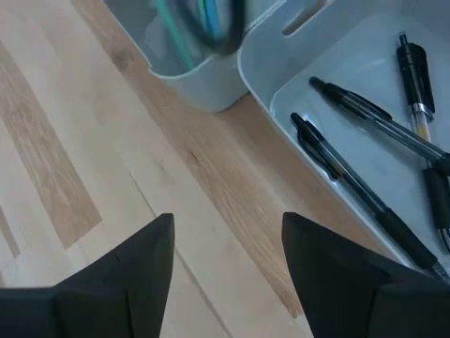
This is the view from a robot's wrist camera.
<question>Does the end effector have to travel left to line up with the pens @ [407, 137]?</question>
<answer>no</answer>
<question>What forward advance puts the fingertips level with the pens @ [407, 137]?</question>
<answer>about 91 mm</answer>
